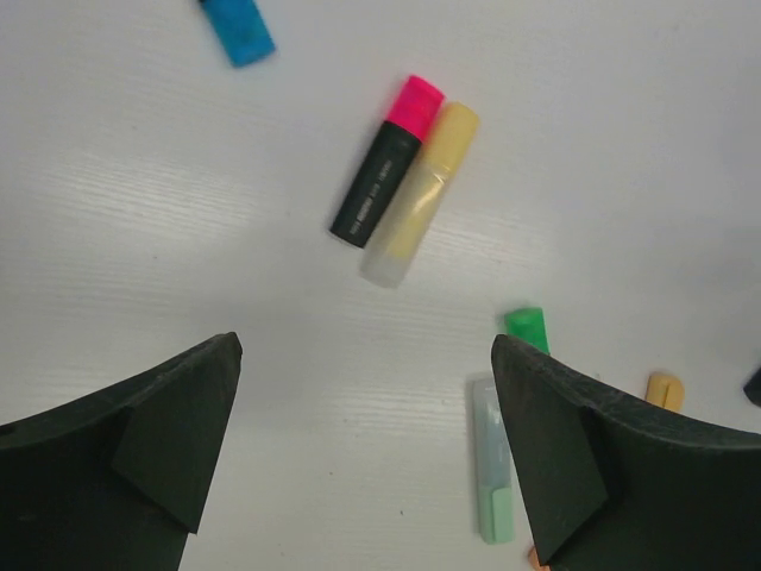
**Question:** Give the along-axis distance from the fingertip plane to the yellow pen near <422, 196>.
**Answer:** 13.8 cm.

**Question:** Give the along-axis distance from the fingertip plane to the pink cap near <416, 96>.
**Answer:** 17.5 cm.

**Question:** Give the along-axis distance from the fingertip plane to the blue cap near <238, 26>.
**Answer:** 18.0 cm.

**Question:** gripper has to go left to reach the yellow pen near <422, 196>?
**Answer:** No.

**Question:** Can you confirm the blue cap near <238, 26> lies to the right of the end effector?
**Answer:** No.

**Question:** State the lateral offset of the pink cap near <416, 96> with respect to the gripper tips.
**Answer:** Right 2.6 cm.

